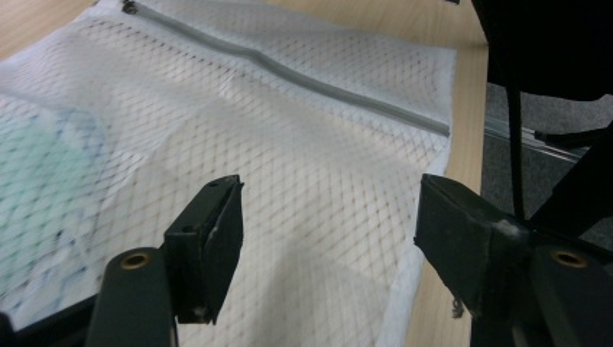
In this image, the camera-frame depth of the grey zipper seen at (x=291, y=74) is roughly 22.4 cm.
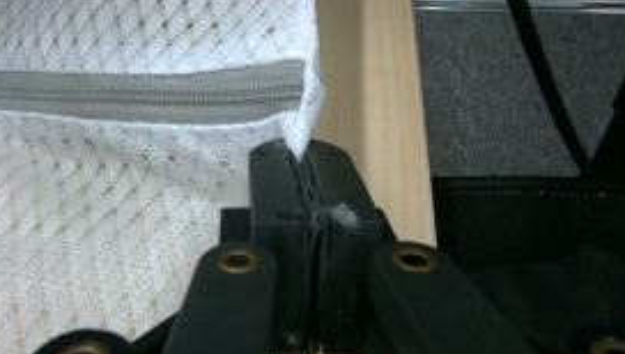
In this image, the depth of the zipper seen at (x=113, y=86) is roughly 14.8 cm.
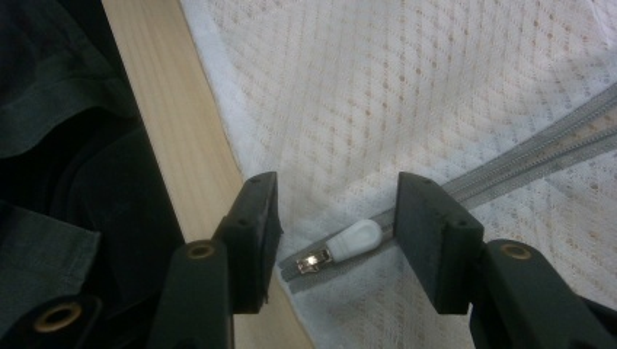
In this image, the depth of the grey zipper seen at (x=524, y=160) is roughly 11.2 cm.
